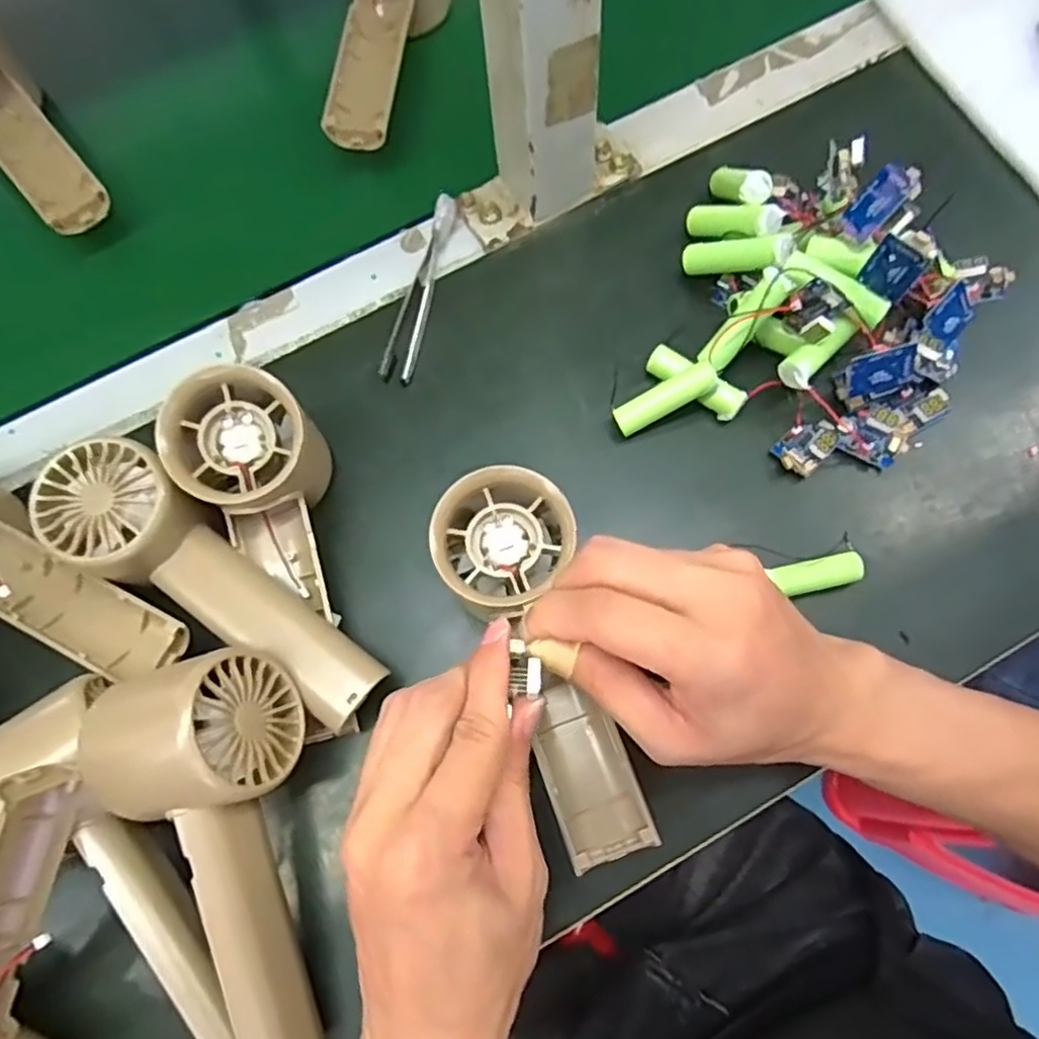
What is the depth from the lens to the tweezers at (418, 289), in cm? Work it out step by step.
Edges: (446, 193), (389, 382)
True span parallel to the image plane ≈ 10.1 cm
Span in pixels = √((446 − 389)² + (382 − 193)²) = 197 px
Focal length ≈ 670 px
Depth = focal length × true span ÷ span in pixels = 670 × 10.1 ÷ 197 = 34.4 cm
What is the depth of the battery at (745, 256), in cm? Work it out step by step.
Edges: (680, 261), (795, 247)
True span parallel to the image plane ≈ 5.5 cm
Span in pixels = √((795 − 680)² + (261 − 247)²) = 116 px
Depth = focal length × true span ÷ span in pixels = 670 × 5.5 ÷ 116 = 31.8 cm
